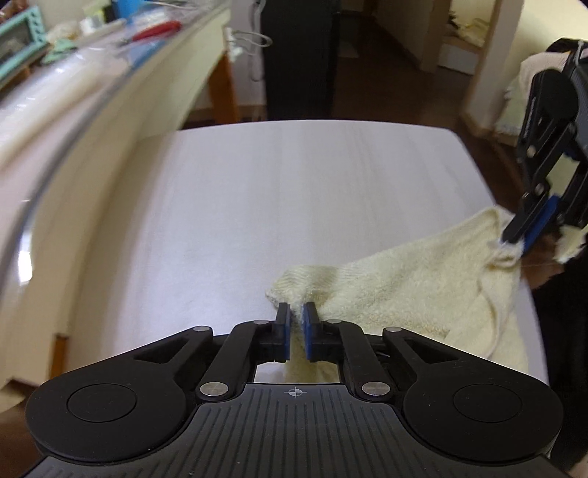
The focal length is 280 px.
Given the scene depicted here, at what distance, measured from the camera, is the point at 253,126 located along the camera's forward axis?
11.04 inches

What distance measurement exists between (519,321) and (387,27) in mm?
3488

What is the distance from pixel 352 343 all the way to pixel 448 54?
2.980 m

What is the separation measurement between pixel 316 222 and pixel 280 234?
0.029 meters

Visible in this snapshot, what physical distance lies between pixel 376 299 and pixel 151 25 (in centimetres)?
54.4

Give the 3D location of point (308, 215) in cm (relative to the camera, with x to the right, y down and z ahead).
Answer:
(1.1, -2.2, 21.5)

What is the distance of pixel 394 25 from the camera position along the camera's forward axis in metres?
2.191

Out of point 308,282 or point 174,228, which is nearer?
point 308,282

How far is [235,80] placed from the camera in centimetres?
90.0

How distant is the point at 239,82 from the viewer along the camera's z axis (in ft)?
3.000

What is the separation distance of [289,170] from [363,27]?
3.537 metres

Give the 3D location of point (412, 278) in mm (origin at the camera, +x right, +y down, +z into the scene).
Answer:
(77, 23, 167)

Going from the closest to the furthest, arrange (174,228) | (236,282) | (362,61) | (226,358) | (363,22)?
(226,358)
(236,282)
(174,228)
(362,61)
(363,22)

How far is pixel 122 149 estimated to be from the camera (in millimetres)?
224

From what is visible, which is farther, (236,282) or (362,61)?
(362,61)

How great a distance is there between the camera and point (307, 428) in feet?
0.159

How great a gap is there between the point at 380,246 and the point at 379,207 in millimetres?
38

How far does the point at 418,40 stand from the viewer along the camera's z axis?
1.840 metres

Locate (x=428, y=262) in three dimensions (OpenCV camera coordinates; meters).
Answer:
(0.091, 0.013, 0.171)

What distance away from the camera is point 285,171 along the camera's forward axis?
0.793ft

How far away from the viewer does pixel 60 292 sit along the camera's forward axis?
143 millimetres

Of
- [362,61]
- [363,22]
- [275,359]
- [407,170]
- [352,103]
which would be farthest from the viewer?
[363,22]

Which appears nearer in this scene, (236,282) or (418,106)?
(236,282)
